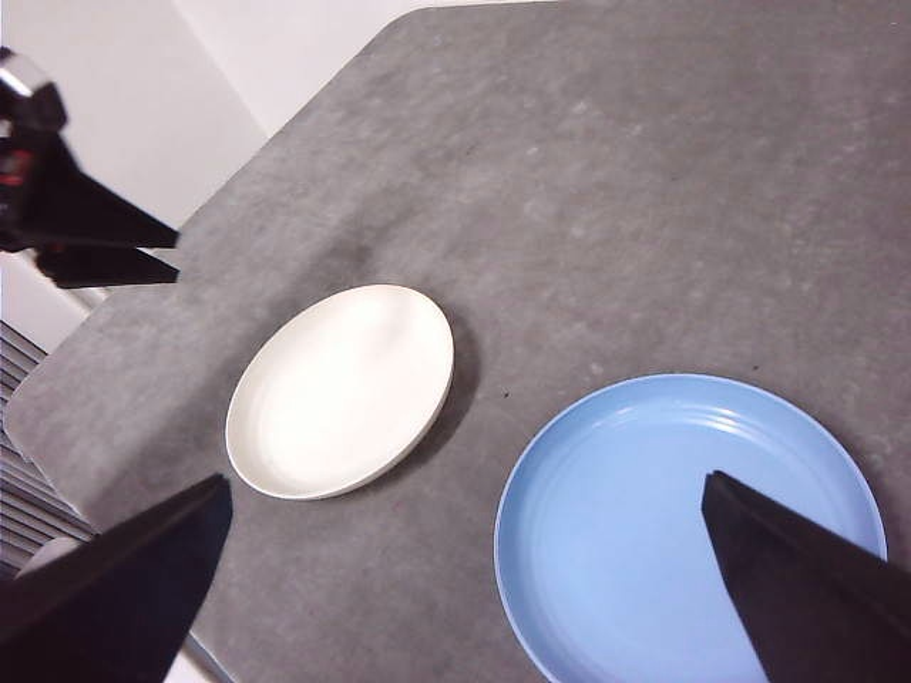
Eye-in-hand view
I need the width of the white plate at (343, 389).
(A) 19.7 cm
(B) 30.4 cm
(A) 19.7 cm
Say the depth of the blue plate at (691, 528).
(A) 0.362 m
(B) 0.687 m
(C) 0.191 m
(A) 0.362 m
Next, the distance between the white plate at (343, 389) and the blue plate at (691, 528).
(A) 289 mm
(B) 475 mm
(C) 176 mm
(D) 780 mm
(A) 289 mm
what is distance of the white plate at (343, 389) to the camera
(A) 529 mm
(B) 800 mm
(A) 529 mm
